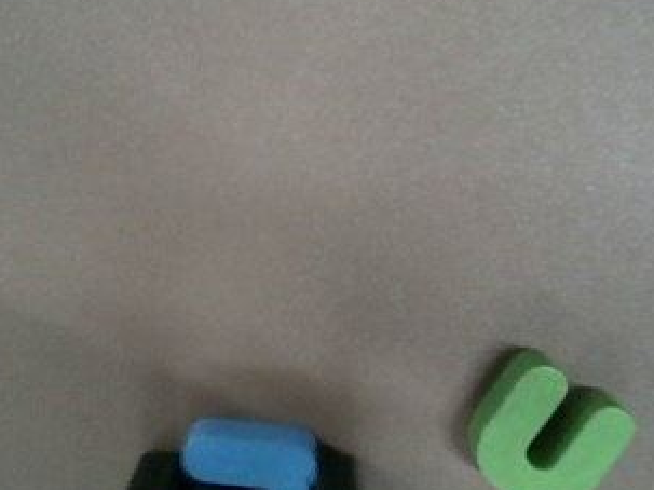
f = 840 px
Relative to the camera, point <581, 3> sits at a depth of 137 mm.
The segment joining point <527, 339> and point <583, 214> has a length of 24 mm.
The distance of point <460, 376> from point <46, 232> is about 78 mm.
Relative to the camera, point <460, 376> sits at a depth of 151 mm.
